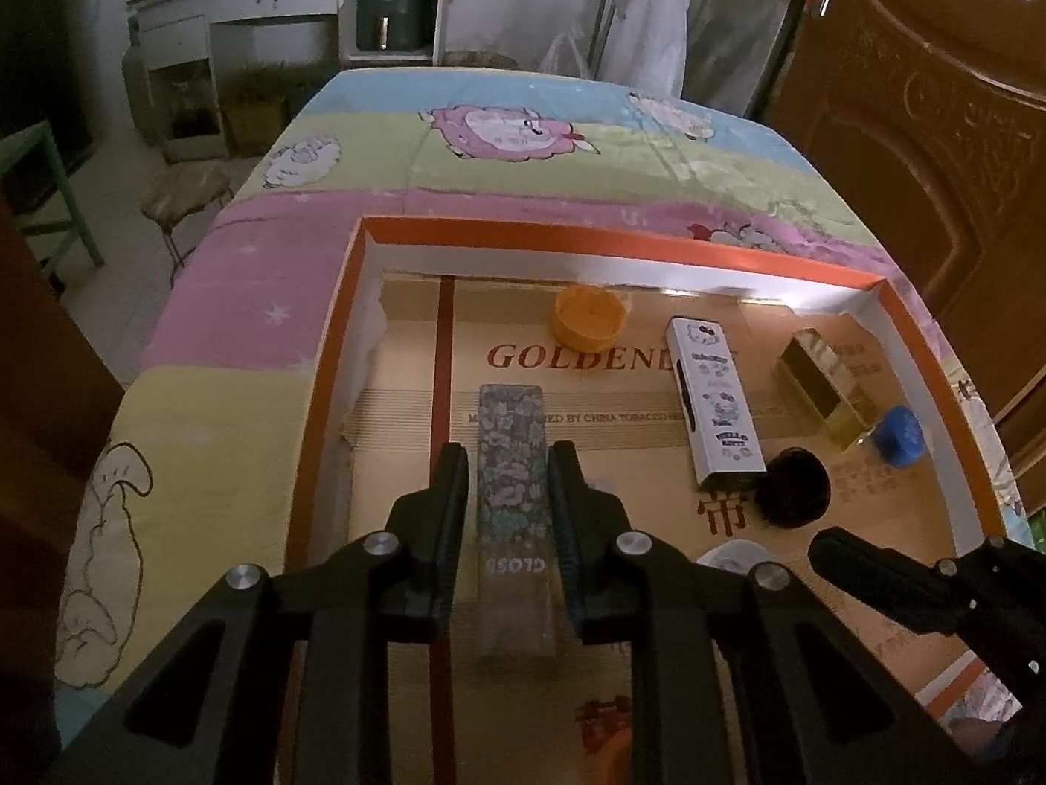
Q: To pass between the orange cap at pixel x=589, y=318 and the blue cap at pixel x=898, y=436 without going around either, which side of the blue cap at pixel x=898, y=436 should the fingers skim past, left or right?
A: left
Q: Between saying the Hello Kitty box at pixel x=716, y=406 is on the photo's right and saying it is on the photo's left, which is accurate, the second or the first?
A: the first
